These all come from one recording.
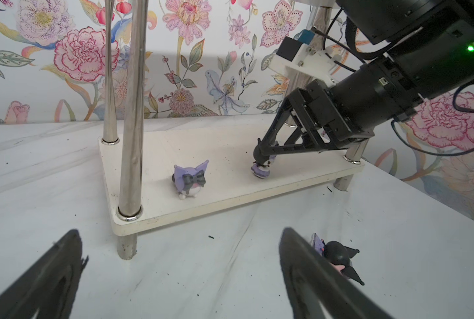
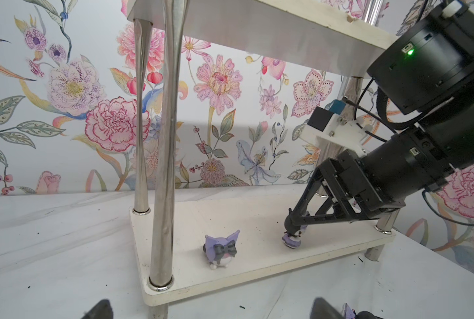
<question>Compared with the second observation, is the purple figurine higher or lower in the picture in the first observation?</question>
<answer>higher</answer>
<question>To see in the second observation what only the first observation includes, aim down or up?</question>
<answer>down</answer>
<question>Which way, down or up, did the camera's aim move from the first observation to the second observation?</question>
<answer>up</answer>
